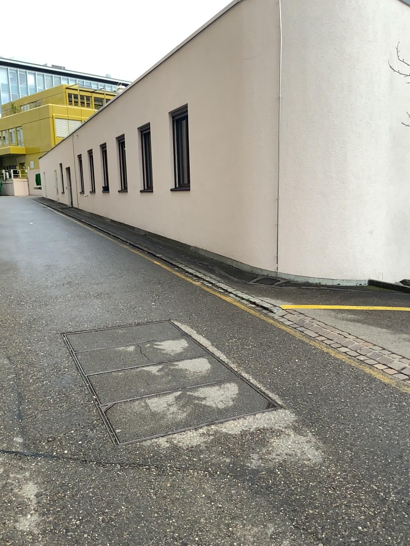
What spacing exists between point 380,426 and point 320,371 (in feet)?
3.00

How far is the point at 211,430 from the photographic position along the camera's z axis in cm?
290

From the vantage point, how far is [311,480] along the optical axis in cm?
242

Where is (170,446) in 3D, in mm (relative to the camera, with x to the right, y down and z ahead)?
(-199, 1070, 2721)

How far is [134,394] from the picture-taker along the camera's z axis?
3.38 metres

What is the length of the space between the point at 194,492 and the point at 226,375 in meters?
1.49

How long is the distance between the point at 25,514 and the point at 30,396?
4.12ft

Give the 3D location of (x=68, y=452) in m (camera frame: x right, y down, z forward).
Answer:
(-0.79, 1.08, 2.64)

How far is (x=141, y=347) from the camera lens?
4324 mm

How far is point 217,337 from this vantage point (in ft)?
15.4

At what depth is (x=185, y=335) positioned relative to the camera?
15.5 ft

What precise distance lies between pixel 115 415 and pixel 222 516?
1.15 m

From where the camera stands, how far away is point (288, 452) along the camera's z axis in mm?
2666

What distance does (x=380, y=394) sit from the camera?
11.1 feet

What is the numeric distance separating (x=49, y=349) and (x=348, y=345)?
9.34ft

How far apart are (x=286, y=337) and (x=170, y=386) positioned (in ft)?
5.34

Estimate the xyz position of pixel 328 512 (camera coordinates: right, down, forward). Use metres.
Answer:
(0.60, 1.18, 2.19)

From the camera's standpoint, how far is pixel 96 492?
2.30 m
